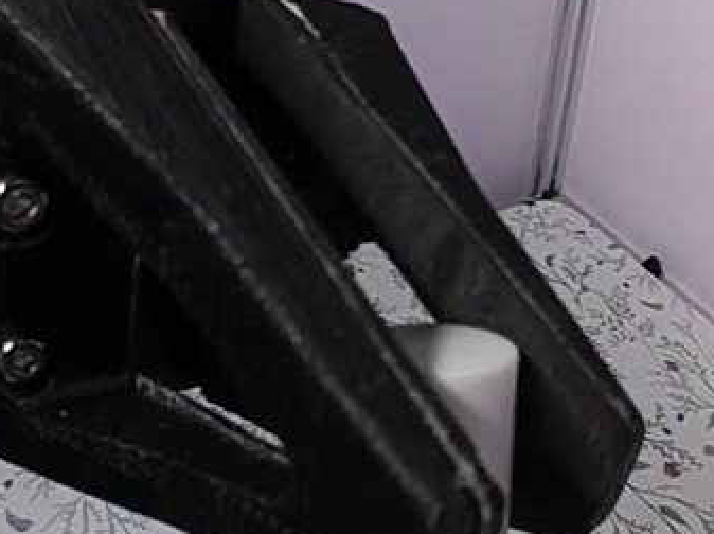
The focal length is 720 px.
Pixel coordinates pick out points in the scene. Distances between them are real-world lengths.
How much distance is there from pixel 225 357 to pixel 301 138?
36mm

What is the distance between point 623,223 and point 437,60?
0.289 m

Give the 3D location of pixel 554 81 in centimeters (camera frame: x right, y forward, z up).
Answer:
(23.7, 83.8, 22.7)

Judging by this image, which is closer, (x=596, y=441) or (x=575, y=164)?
(x=596, y=441)

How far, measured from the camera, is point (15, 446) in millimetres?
88

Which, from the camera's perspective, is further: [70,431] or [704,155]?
[704,155]

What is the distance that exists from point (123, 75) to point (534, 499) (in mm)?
58

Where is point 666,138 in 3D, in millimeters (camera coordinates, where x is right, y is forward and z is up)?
(329, 717, 140)

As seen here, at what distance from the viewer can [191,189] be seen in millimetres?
61

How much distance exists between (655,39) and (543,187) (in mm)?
268

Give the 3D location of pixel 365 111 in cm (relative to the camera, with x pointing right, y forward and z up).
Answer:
(0.1, 8.1, 1.8)

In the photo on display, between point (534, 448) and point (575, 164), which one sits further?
point (575, 164)

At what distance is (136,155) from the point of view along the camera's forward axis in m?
0.063

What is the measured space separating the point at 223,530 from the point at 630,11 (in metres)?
0.789

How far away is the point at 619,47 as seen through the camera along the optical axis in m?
0.752

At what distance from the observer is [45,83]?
69 mm

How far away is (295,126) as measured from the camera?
0.089 meters

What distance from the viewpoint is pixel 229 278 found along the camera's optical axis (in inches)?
2.29

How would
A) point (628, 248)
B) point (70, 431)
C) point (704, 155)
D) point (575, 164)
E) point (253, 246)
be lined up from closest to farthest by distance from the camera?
point (253, 246)
point (70, 431)
point (704, 155)
point (628, 248)
point (575, 164)

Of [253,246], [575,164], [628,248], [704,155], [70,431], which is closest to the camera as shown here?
[253,246]

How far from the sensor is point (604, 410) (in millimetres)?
59

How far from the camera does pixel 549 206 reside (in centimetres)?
84.6

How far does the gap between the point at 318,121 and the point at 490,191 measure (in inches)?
32.96
